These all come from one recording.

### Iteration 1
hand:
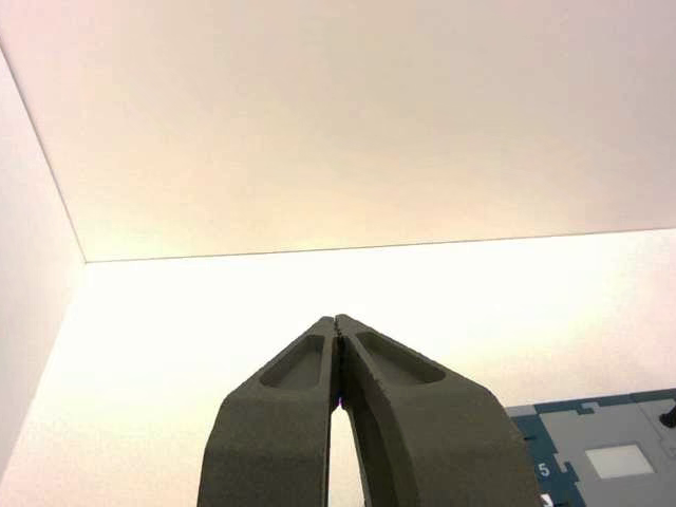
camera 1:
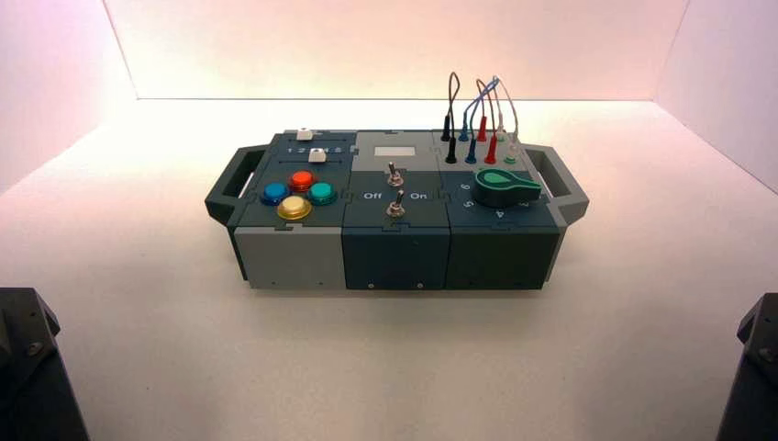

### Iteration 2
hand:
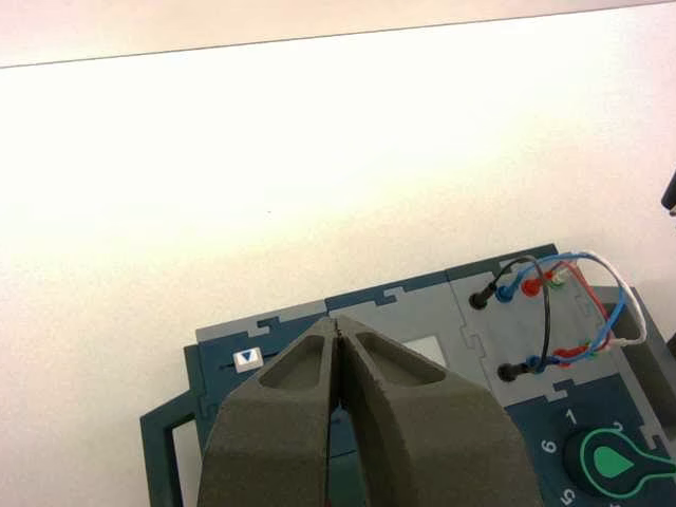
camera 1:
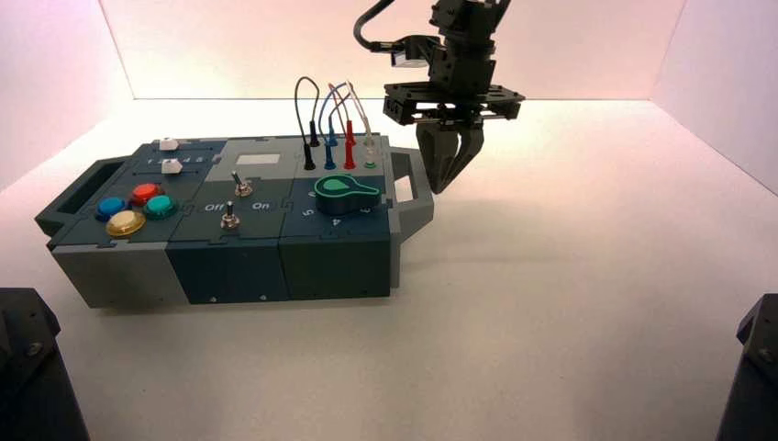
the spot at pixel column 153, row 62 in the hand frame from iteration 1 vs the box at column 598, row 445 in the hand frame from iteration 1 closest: the box at column 598, row 445 in the hand frame from iteration 1
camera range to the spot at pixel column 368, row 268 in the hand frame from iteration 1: 70.0 centimetres
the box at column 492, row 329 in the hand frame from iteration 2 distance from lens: 34.9 centimetres
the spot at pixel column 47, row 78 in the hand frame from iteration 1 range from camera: 51.0 centimetres
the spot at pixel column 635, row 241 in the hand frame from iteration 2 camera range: 50.5 centimetres
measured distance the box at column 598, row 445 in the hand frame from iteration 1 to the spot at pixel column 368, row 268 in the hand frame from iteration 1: 36.8 centimetres
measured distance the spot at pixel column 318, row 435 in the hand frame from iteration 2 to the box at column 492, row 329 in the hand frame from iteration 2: 30.2 centimetres
